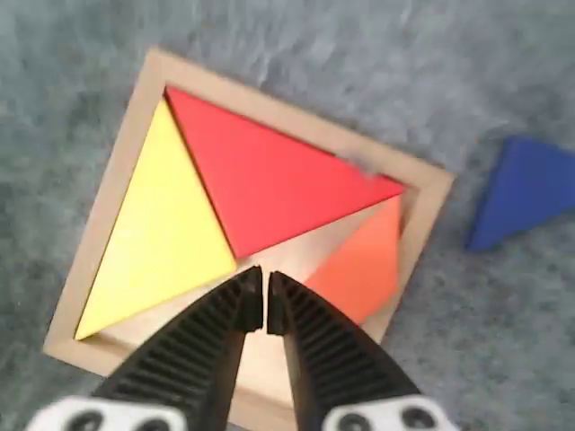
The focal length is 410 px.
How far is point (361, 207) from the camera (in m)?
0.155
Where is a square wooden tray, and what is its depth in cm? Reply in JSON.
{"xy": [429, 192], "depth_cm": 15.2}
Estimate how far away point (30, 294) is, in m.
0.170
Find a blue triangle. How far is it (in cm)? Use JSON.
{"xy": [526, 187], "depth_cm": 15.1}
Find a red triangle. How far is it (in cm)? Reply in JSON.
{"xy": [261, 173], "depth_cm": 15.4}
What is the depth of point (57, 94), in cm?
16.1
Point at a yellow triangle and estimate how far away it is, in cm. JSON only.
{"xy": [158, 236], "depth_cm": 15.8}
